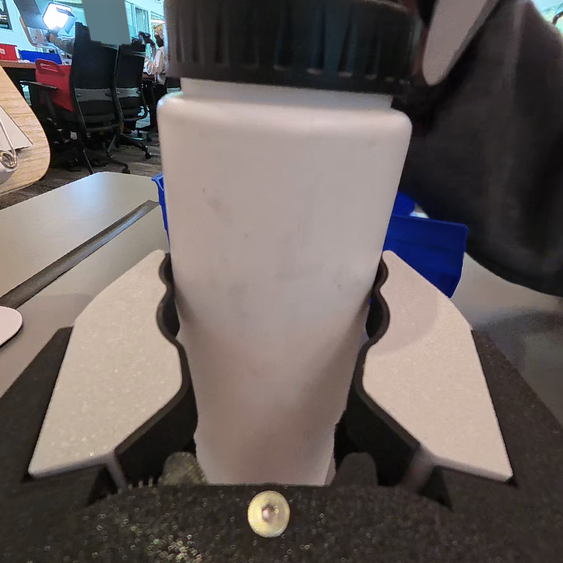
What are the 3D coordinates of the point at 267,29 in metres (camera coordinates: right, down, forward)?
(-0.003, -0.050, 0.066)

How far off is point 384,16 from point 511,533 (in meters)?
0.10

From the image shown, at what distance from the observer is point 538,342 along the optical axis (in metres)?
0.33

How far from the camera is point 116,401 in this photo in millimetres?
69

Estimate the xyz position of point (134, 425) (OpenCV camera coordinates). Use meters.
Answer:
(-0.028, 0.028, 0.064)

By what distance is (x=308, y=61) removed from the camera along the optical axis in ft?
0.22

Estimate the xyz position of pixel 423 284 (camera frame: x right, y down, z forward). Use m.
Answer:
(0.044, 0.001, 0.106)

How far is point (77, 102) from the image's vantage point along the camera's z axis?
233.6 centimetres

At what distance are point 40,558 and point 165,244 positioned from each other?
400mm

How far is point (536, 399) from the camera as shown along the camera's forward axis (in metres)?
0.07

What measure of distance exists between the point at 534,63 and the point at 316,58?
233 mm

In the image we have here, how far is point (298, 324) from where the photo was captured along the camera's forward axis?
0.321ft

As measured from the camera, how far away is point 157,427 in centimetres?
6.6

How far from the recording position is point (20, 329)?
0.26 meters

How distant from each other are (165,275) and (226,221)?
4.3 centimetres

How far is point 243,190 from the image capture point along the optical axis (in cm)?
7.9

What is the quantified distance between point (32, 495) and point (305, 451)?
0.311 feet
